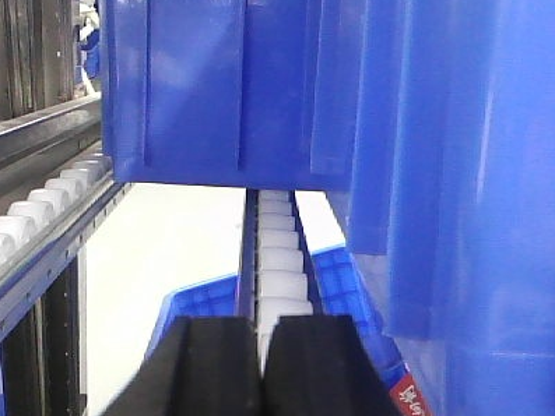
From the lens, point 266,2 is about 0.488 meters away.
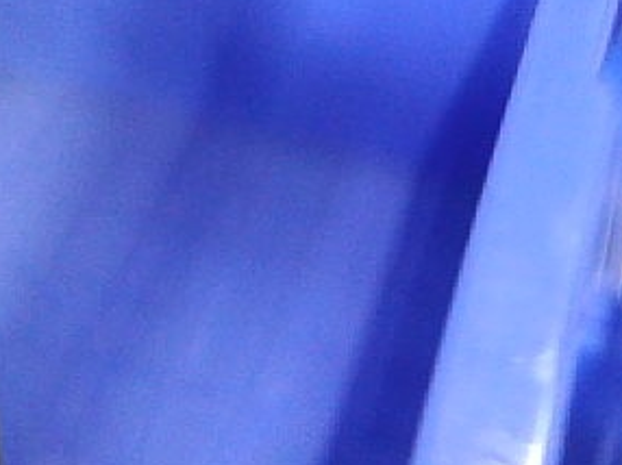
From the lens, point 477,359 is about 0.186 meters away.
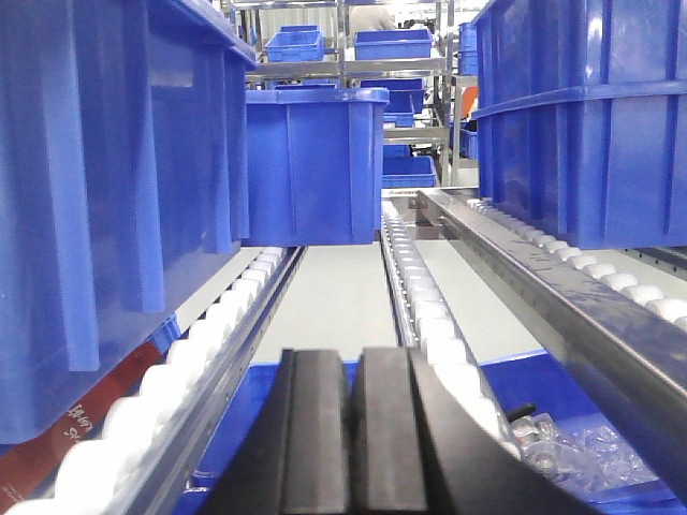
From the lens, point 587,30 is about 0.542 meters away.
